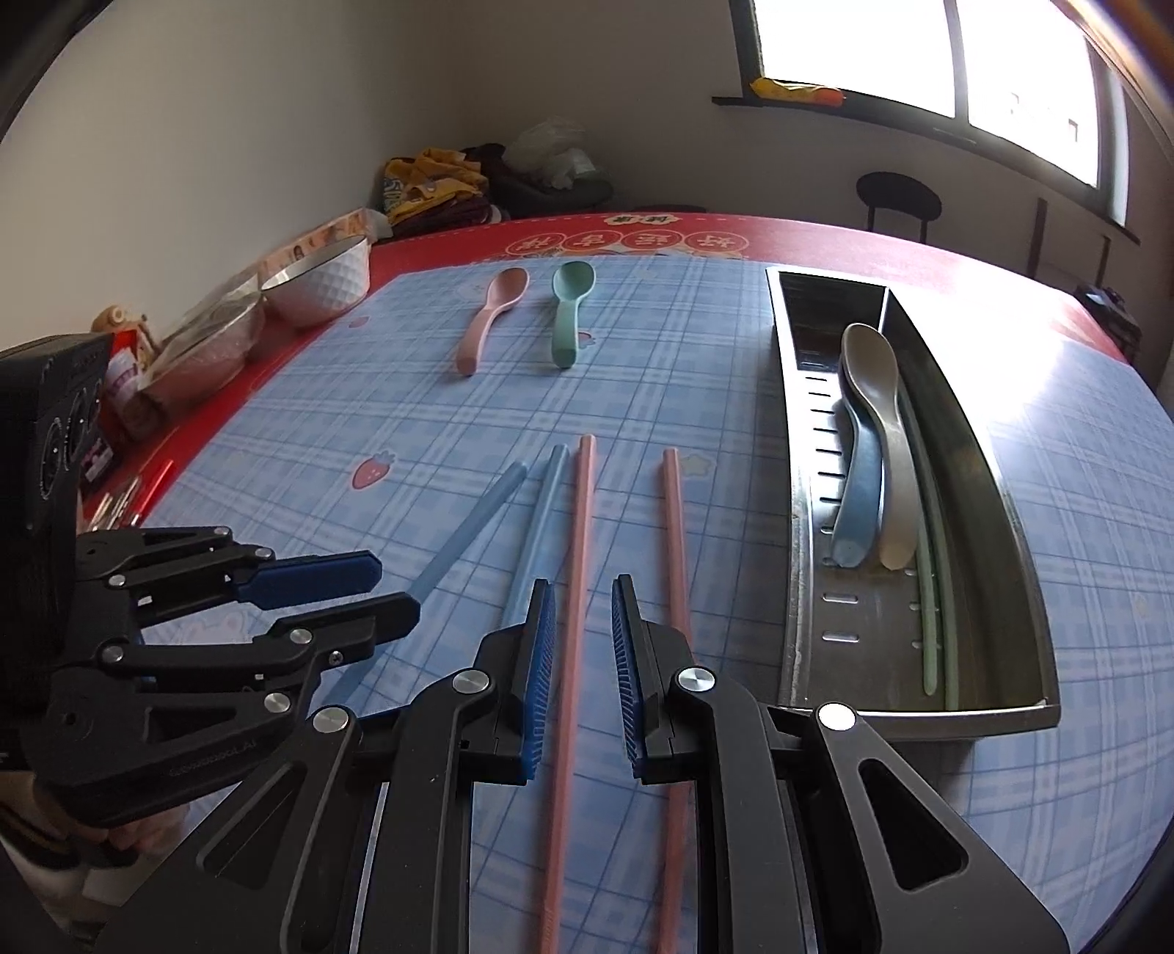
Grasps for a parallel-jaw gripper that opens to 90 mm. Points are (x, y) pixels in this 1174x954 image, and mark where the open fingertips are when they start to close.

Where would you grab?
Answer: [[831, 420], [907, 432]]

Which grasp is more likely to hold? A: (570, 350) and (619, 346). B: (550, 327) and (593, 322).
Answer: B

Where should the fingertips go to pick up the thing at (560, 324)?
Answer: [[544, 335], [596, 330]]

